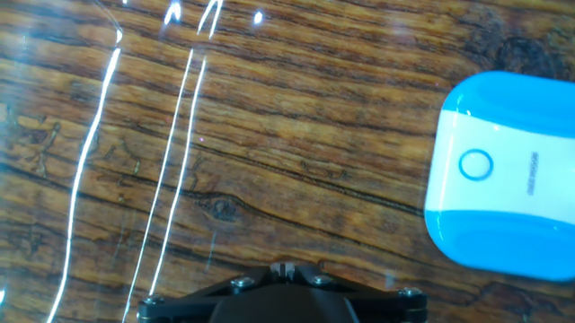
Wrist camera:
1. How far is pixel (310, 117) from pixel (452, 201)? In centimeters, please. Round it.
~14 centimeters
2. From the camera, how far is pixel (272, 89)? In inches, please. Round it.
14 inches or so.
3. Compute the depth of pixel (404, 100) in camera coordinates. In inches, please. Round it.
It's 14 inches away.
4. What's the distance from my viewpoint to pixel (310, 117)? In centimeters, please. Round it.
37 centimeters or so.
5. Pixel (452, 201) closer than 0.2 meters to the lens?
no
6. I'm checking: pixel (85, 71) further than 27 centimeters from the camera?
yes
